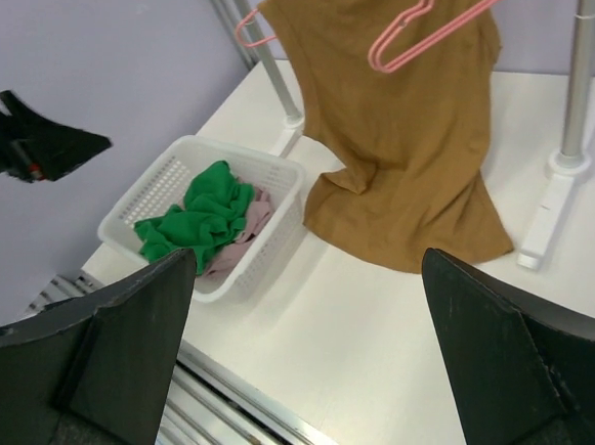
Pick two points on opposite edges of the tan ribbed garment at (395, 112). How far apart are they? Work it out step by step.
Real size ~ 26.1 cm
Edge pixels: (305, 132), (489, 93)
Size in pixels = sqrt((489 - 305)**2 + (132 - 93)**2) = 188 px
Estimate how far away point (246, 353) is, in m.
0.602
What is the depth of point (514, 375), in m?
0.084
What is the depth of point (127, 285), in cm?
10.4
